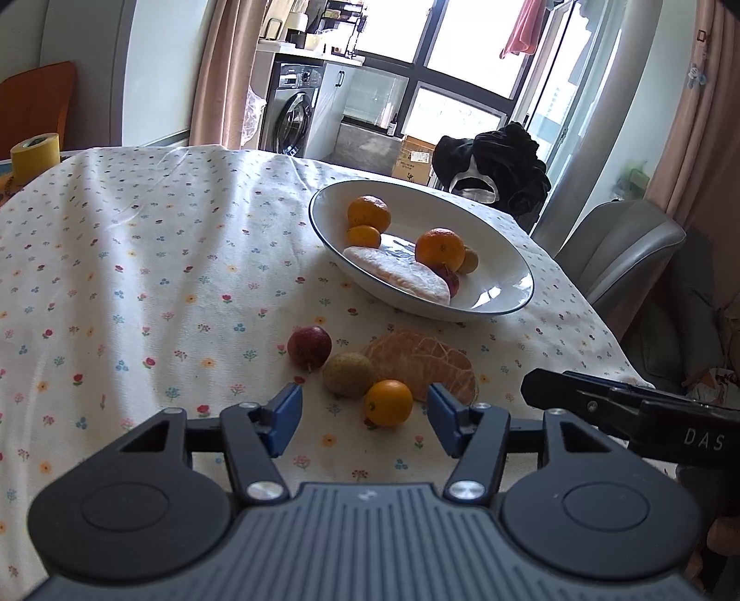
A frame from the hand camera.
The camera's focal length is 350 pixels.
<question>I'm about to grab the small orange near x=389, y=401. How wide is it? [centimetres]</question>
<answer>Approximately 2.6 cm.</answer>
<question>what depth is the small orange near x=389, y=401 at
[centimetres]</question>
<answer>I'd say 17.1 cm.</answer>
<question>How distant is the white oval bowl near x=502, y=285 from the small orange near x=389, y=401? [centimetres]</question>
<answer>Just about 18.5 cm.</answer>
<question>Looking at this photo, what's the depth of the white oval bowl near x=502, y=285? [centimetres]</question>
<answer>Estimated at 30.0 cm.</answer>
